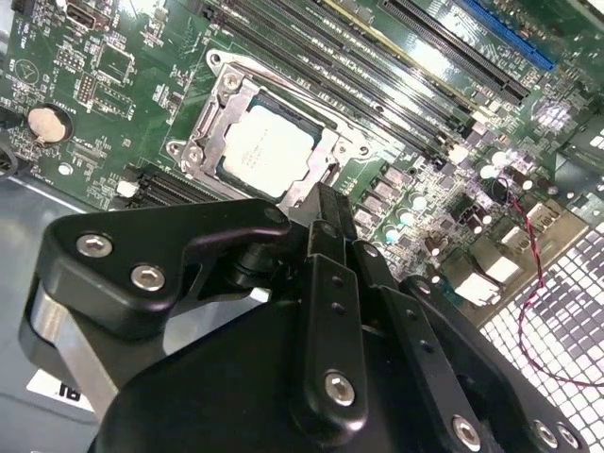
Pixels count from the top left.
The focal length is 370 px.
which is deeper pixel x=417, y=154 or pixel x=470, y=376
Pixel x=417, y=154, I'd say.
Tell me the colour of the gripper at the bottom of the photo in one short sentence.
The gripper is black.
What's the distance between the cpu located at x=266, y=152 and pixel x=174, y=261?
That's roughly 14.3 centimetres.
What is the depth separation between pixel x=174, y=261 and the cpu located at x=266, y=152, the farther of the two?
It's 13.5 centimetres deeper.
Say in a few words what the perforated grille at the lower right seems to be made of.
Silvery metal
In this photo, does pixel x=489, y=98 lie less than 30 centimetres from the point the shot was taken from? Write 1 for yes and 0 for no.
1
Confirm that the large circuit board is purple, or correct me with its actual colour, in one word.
Green
